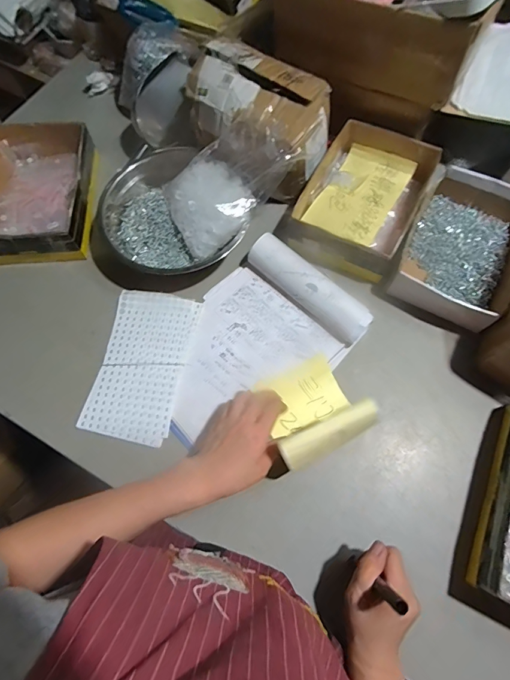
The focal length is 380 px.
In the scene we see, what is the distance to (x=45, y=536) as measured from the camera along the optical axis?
14.68 inches

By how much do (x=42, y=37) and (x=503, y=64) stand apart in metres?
0.981

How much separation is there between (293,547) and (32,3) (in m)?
1.187

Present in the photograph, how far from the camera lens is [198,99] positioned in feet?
1.902

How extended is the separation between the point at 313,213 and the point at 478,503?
1.622ft

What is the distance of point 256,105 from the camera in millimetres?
567

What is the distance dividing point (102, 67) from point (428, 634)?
1152mm

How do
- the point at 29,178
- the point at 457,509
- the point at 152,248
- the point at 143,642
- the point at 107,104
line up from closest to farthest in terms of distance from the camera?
the point at 143,642
the point at 457,509
the point at 152,248
the point at 29,178
the point at 107,104

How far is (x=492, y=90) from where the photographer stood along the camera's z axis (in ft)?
2.057

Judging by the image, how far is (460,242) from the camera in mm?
623

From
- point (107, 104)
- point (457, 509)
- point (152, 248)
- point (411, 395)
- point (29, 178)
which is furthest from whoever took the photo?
point (107, 104)

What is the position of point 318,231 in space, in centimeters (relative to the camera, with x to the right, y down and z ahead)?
(10.1, -17.3, 59.8)

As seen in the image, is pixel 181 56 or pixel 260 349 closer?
pixel 260 349

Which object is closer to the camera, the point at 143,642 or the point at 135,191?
the point at 143,642

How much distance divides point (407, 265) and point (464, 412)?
249 millimetres

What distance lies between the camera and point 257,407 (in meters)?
0.484

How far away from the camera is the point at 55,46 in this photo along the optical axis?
2.903 feet

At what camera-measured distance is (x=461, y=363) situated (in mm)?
566

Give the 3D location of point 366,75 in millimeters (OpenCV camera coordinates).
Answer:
(174, -415, 589)

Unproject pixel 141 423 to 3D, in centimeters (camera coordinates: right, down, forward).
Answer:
(-16.5, 12.1, 54.7)

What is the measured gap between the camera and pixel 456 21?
0.490 m

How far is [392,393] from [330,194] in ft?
1.174

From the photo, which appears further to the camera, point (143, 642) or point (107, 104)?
point (107, 104)
